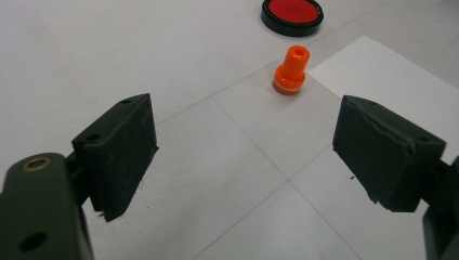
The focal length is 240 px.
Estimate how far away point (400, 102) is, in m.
0.211
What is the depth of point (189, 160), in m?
0.163
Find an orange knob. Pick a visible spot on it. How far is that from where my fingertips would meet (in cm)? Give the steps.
Where the fingertips would meet: pixel (239, 119), depth: about 10.8 cm
Orange knob: pixel (289, 78), depth: about 19.4 cm
Forward = object depth - fingertip depth = 19.4 - 10.8 = 8.6 cm
Right of the fingertips: about 4.5 cm
Down from the fingertips: about -3.8 cm
Distance = sqrt(forward^2 + right^2 + down^2) = sqrt(8.6^2 + 4.5^2 + (-3.8)^2) = 10.4 cm
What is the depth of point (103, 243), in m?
0.131
